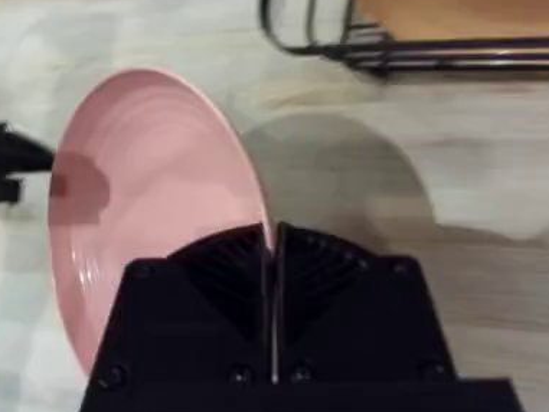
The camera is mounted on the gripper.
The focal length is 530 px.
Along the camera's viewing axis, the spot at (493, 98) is 32.0 centimetres out.
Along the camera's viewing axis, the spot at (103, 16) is 47.8 centimetres out.
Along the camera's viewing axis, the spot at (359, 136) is 35.6 centimetres out.
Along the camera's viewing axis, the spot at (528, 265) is 30.5 centimetres out.
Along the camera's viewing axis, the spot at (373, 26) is 35.5 centimetres out.
